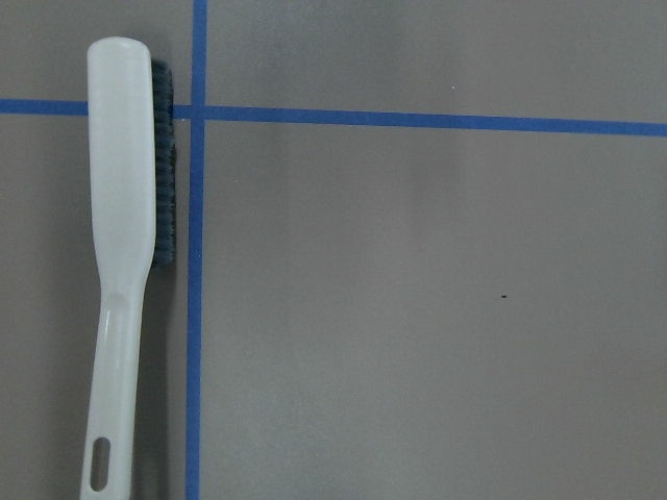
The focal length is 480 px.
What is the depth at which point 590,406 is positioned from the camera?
1.220 ft

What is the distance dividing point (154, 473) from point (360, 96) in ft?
1.025

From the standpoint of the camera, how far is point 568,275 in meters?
0.368

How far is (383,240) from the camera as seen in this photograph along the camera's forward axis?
0.356 m

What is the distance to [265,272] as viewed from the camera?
0.351 m

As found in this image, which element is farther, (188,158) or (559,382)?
(559,382)

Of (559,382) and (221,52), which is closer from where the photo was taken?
(221,52)

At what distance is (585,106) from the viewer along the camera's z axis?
36.5 centimetres

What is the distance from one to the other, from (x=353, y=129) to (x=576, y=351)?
240mm

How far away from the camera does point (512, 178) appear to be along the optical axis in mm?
362

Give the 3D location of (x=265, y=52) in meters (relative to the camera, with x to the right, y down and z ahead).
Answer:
(-0.050, -0.141, 0.347)

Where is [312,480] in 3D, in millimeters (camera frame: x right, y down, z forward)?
(-17, 172, 357)

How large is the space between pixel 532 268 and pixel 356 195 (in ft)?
0.473

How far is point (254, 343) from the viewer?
35.2 centimetres

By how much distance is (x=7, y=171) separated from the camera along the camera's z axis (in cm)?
33.8

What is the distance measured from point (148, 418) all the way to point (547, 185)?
0.341 metres

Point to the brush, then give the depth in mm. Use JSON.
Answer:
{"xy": [125, 260], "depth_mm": 302}

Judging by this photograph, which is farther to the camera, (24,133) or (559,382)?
(559,382)
